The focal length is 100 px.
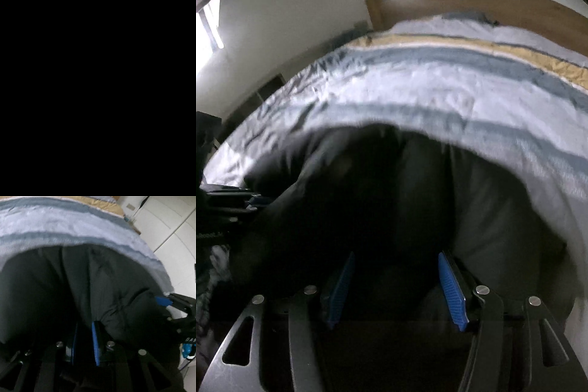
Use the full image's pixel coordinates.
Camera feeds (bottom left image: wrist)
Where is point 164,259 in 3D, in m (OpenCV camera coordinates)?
(0.936, -0.472, 1.174)

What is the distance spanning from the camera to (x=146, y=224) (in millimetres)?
1291

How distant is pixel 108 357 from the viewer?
0.07 m

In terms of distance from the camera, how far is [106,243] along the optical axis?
400 millimetres

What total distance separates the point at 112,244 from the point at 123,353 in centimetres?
44.3

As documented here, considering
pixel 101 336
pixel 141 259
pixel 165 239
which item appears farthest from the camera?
pixel 165 239

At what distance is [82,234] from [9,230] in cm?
28.5

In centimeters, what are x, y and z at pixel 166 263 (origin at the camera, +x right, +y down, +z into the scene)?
(95.1, -40.8, 116.0)

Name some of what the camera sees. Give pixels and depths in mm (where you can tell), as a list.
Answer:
- striped bed cover [45, 221]: 313 mm
- large black padded jacket [56, 287]

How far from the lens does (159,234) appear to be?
3.764 ft

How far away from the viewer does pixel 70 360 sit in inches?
2.33

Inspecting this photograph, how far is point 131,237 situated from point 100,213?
341 mm

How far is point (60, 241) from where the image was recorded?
291 mm

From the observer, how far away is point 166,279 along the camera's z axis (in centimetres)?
58.8

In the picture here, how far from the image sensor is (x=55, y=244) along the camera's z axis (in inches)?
10.79

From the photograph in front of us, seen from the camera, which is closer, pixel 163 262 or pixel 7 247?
pixel 7 247

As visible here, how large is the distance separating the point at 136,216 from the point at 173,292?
161.8 cm

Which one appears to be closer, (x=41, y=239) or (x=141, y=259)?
(x=41, y=239)
